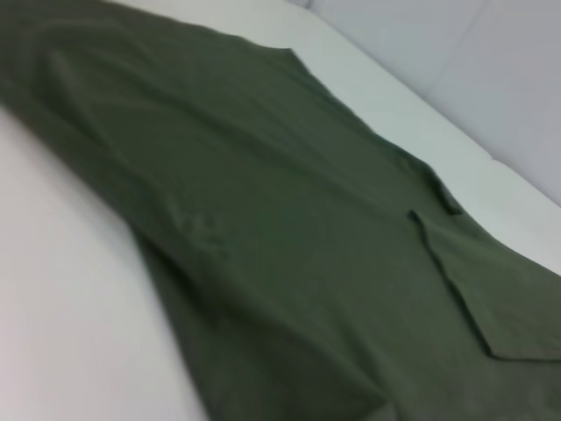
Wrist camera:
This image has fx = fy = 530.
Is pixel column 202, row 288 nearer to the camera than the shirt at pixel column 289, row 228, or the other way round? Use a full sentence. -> Between the shirt at pixel column 289, row 228 and pixel column 202, row 288, the one closer to the camera is pixel column 202, row 288.
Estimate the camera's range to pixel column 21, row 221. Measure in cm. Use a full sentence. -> Measured from the camera, pixel column 21, row 221 is 29.1 centimetres away.
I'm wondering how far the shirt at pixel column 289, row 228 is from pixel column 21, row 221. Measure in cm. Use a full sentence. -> In the real scene, pixel column 21, row 221 and the shirt at pixel column 289, row 228 are separated by 19.9 centimetres, point to point.
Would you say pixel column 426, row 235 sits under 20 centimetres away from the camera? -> Nope
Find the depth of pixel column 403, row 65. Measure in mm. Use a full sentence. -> The distance from the camera to pixel column 403, row 65 is 1087 millimetres.
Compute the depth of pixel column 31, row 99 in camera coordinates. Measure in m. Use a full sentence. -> From the viewpoint of this photo, pixel column 31, row 99 is 0.393 metres away.
